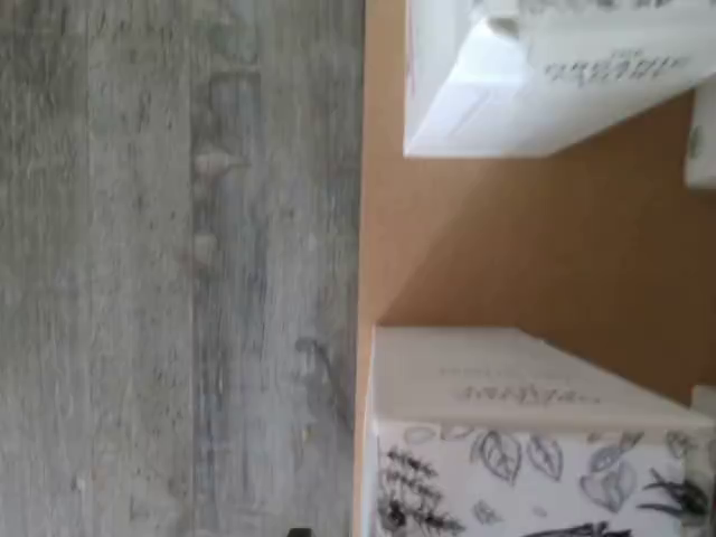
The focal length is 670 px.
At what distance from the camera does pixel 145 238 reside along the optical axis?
371 mm

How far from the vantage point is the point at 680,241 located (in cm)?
30.4

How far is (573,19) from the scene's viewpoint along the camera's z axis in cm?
12.1

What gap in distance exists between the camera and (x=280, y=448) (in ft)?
1.248

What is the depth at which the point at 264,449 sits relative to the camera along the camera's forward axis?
0.380 meters

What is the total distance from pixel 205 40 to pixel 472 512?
12.52 inches

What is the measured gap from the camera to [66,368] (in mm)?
373

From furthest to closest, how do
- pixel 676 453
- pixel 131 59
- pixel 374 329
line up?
pixel 131 59 > pixel 374 329 > pixel 676 453

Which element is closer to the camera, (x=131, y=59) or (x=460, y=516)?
(x=460, y=516)

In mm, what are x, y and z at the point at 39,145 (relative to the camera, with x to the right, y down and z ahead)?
(-177, -72, 366)

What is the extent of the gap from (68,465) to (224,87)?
0.739ft

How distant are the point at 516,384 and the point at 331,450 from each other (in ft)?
0.804

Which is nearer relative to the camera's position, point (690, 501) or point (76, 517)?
point (690, 501)

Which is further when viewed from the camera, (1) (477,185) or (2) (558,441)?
(1) (477,185)

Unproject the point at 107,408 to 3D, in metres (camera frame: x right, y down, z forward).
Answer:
(-0.144, 0.071, 0.375)

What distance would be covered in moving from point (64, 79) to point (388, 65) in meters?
0.183

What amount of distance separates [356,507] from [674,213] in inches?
7.66

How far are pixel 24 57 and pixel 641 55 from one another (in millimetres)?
338

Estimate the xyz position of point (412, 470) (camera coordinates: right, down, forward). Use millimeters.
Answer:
(8, 34, 123)

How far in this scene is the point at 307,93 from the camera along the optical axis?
371 millimetres

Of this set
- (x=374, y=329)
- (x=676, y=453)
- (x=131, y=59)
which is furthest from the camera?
(x=131, y=59)

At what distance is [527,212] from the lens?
0.997 feet

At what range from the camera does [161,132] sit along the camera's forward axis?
0.368m
